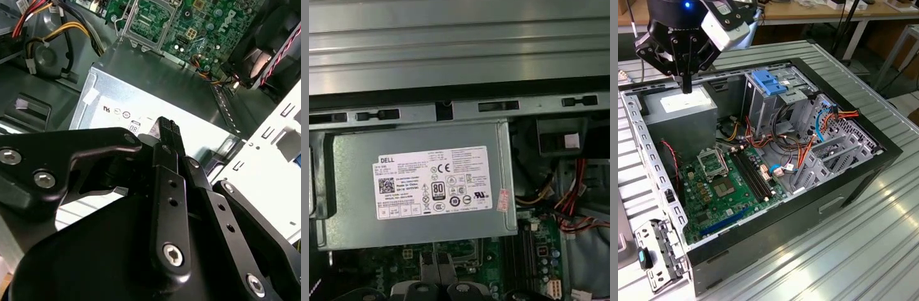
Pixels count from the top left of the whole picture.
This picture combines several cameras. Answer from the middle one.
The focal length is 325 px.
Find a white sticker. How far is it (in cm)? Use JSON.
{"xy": [415, 189], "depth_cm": 21.6}
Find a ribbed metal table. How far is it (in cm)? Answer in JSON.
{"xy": [399, 17], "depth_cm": 38.3}
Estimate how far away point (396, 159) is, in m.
0.216
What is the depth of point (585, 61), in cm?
38.7
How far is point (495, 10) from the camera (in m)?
0.387
